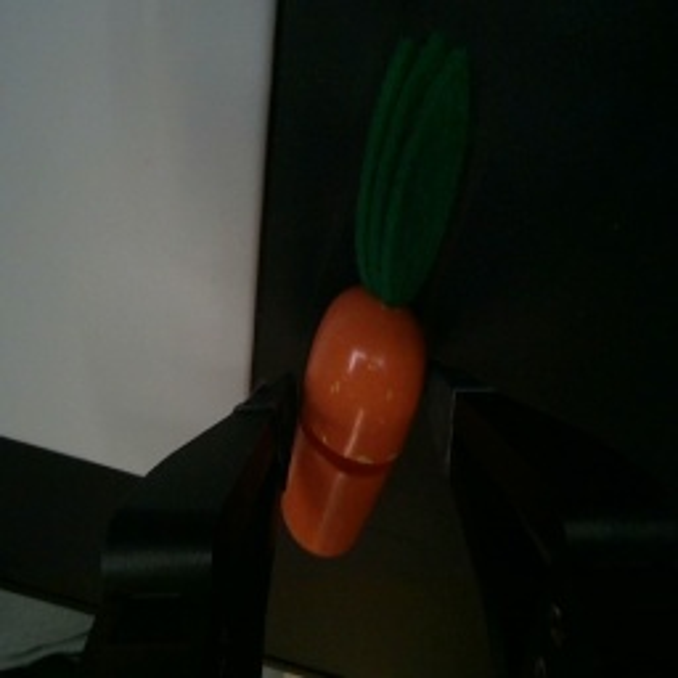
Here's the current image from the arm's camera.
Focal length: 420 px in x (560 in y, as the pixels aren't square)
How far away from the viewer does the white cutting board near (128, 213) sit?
12.4 cm
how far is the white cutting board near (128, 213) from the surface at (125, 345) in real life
3.8 cm
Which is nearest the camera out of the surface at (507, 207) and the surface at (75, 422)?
the surface at (507, 207)
